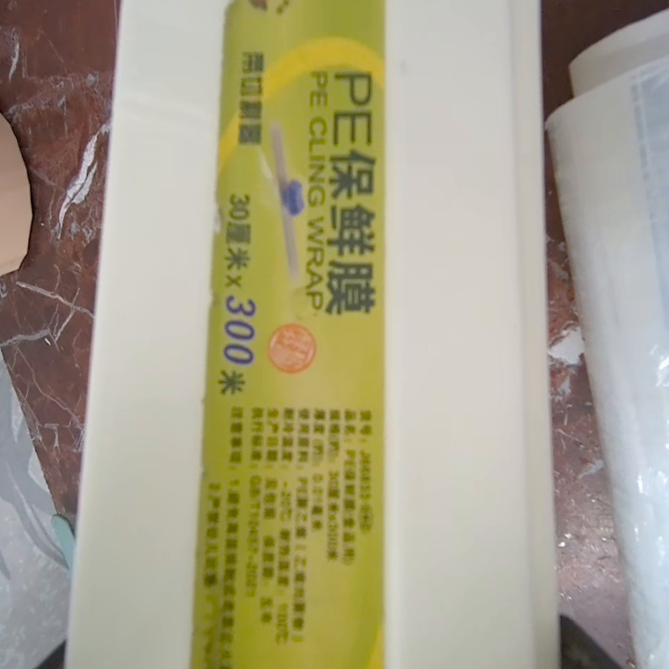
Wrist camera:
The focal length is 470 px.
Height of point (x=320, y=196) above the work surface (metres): 0.18
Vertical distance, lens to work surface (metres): 0.24
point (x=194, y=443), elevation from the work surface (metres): 0.20
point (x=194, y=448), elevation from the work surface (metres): 0.20
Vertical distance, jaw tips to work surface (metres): 0.18
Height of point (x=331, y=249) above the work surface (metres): 0.18
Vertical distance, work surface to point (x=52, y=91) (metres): 0.00
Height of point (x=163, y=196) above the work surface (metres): 0.19
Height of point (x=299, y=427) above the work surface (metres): 0.19
